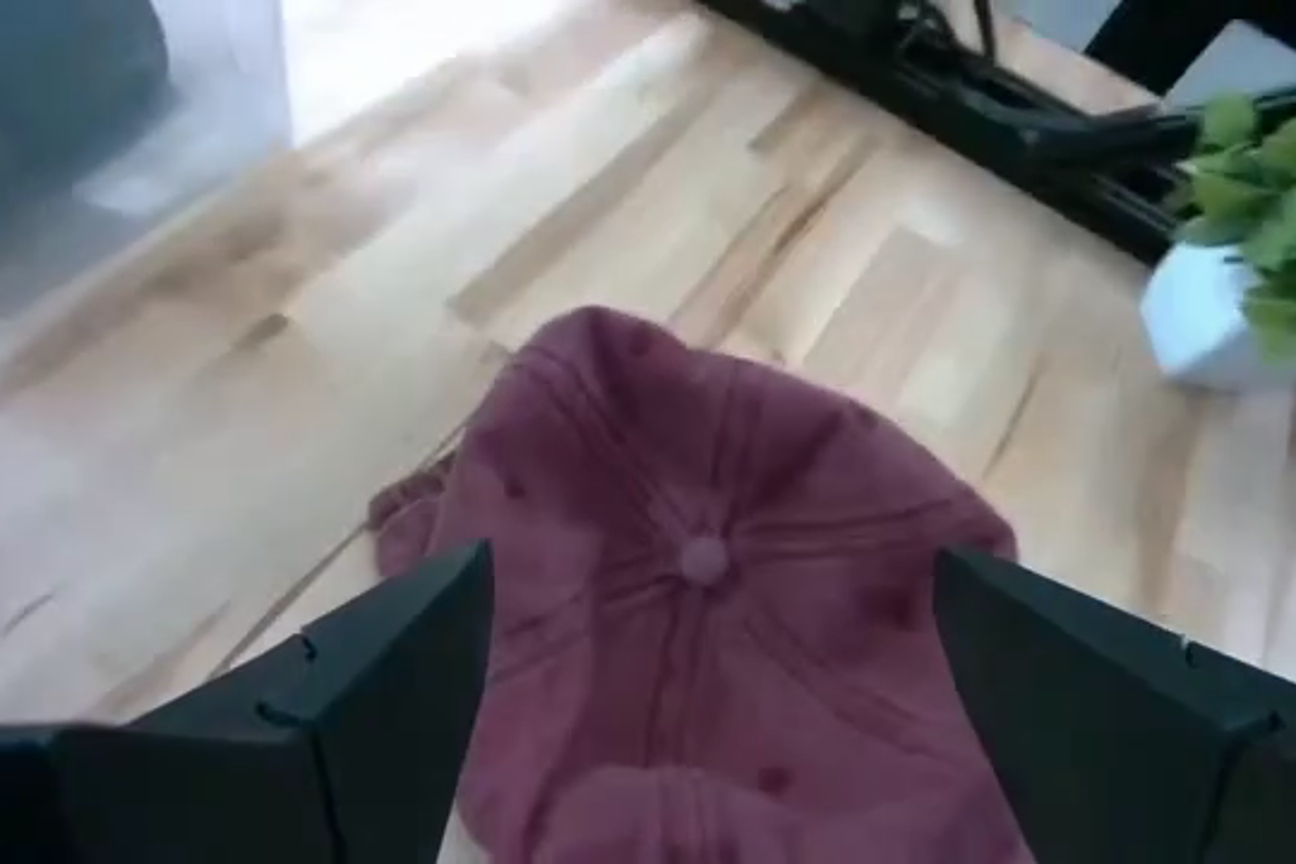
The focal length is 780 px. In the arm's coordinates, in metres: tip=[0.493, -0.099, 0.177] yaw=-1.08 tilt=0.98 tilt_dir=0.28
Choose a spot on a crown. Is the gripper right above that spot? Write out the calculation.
Crown: pixel (706, 577)
Spot straight below the gripper: (560, 758)
Error right in the image ≈ 0.047 m
Error up in the image ≈ 0.062 m
Image right, in the arm's axes = (cos(yaw), sin(yaw)) = (cos(-1.08), sin(-1.08)) = (0.471, -0.882)
Image up, in the arm's axes = (-sin(yaw), cos(yaw)) = (0.882, 0.471)
Move = error right * image right + error up * image up = 0.047 * (0.471, -0.882) + 0.062 * (0.882, 0.471) = (0.077, -0.012) m
New position = tip + move = (0.493, -0.099) + (0.077, -0.012) = (0.570, -0.111) m
Length of the move = sqrt(0.077^2 + (-0.012)^2) = 0.078 m
Lined up (within 0.02 m)? 0.078 >= 0.02, so no
